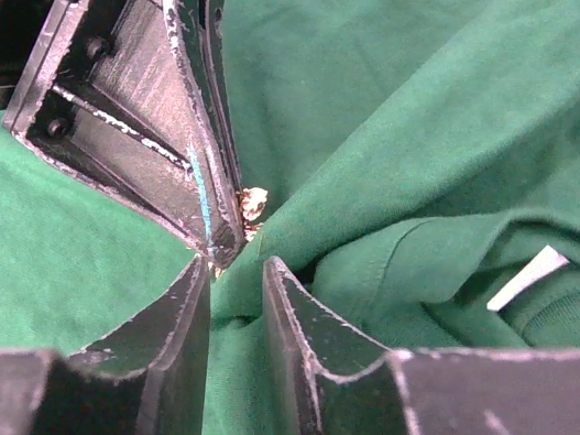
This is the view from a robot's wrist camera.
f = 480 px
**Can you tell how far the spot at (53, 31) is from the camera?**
The depth is 12.7 cm.

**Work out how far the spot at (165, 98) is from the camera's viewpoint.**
That's 14.4 cm.

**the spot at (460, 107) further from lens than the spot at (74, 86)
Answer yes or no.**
Yes.

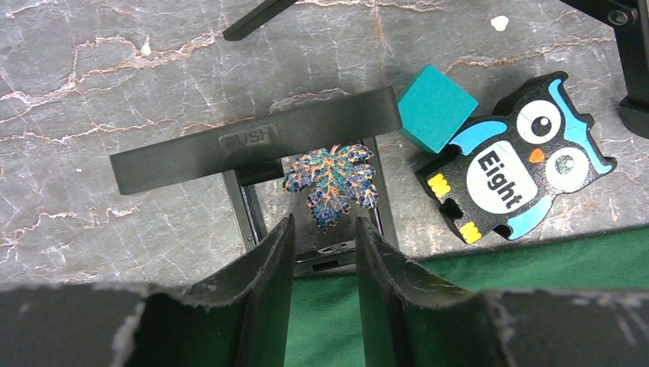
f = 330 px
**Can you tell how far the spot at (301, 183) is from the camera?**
The depth is 14.7 cm.

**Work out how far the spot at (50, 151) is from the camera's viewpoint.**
That's 15.8 cm.

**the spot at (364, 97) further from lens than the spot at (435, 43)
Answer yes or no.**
No.

